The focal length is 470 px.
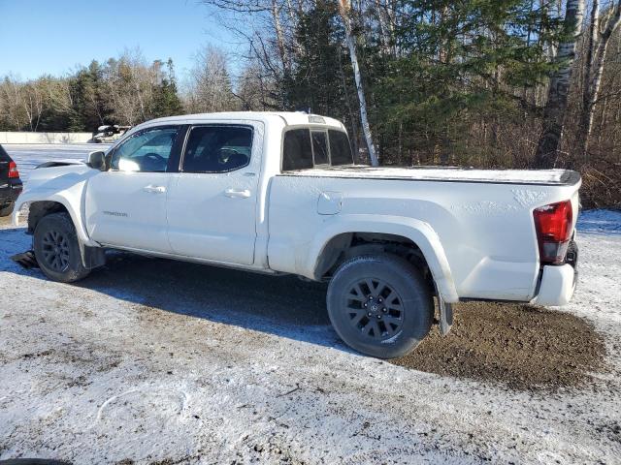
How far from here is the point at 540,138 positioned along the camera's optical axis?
11086 millimetres

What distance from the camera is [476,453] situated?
253cm

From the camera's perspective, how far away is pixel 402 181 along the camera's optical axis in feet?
11.4

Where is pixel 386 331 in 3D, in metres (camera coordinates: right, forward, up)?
(0.60, 3.67, -0.78)

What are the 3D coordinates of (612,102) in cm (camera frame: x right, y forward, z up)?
(737, 1145, 318)

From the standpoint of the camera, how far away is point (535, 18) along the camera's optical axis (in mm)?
10953

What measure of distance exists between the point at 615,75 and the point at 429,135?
16.3 feet

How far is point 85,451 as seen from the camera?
255 centimetres

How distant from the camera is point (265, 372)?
345cm

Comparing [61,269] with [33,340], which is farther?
[61,269]

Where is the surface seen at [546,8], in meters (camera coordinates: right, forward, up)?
(5.59, 11.12, 5.32)

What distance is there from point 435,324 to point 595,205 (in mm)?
7691

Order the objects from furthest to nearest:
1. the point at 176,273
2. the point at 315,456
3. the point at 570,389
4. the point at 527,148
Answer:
the point at 527,148
the point at 176,273
the point at 570,389
the point at 315,456

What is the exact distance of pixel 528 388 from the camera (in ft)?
10.5

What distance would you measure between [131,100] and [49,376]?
200ft

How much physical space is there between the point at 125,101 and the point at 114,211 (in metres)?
58.2

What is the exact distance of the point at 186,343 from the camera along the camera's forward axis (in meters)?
3.95

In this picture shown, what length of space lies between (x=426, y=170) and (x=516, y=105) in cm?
903

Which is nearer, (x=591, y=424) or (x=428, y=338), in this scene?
(x=591, y=424)

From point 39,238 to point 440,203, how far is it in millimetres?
4729

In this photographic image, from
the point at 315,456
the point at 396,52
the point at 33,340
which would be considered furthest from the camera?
the point at 396,52

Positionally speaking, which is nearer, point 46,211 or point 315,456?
point 315,456

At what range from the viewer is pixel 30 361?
11.9 ft
